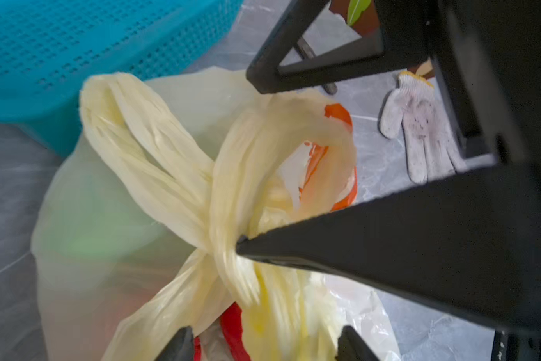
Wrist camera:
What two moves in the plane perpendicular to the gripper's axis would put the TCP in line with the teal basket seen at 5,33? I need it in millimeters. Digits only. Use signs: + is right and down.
(-276, -105)
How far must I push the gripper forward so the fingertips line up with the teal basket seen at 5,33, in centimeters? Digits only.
25.9
